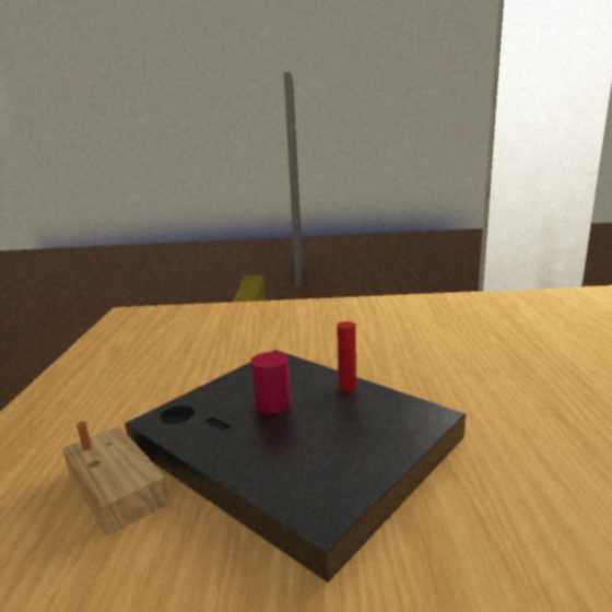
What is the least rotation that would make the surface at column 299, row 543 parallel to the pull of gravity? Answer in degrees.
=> 1°
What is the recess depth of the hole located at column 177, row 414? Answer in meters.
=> 0.008 m
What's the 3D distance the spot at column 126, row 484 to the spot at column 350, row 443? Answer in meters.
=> 0.152 m
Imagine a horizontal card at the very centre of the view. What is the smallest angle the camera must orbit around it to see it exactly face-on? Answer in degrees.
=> 71°
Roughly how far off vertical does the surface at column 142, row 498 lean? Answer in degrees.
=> 0°
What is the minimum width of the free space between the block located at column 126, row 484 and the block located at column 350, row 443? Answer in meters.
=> 0.005 m
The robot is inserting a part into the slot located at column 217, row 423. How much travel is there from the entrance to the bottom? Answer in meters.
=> 0.003 m
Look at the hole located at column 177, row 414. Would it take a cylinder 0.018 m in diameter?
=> yep
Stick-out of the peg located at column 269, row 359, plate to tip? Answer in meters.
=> 0.040 m
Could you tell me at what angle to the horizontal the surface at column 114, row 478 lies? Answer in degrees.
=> 0°
